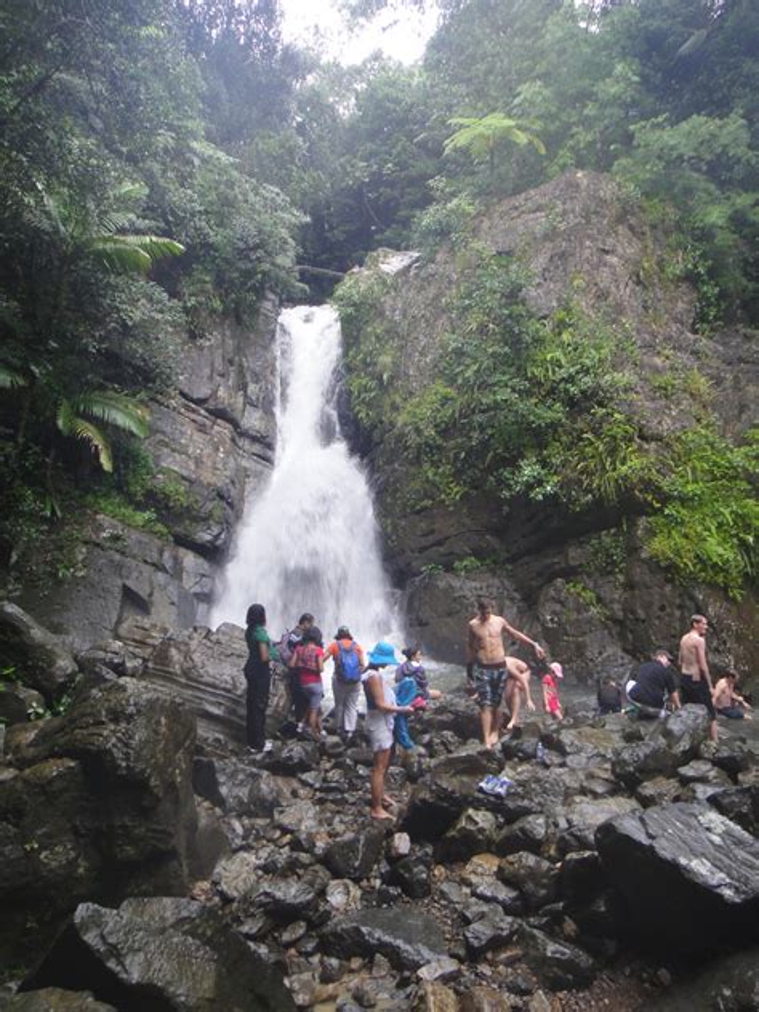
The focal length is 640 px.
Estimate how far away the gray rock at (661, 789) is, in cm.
557.4
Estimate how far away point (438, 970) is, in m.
3.873
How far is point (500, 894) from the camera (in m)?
4.496
